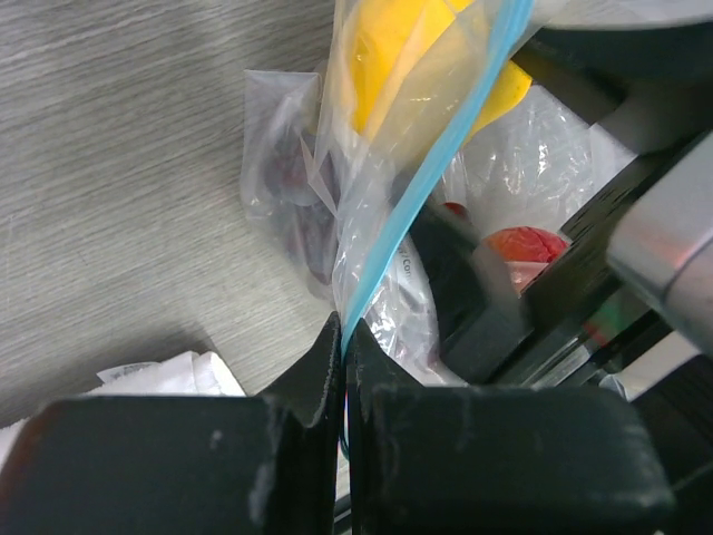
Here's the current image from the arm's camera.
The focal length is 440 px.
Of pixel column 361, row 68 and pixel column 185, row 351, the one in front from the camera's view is pixel column 361, row 68.
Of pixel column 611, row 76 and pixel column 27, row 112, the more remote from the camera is pixel column 27, row 112.
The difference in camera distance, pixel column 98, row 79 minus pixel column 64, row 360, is -0.04 meters.
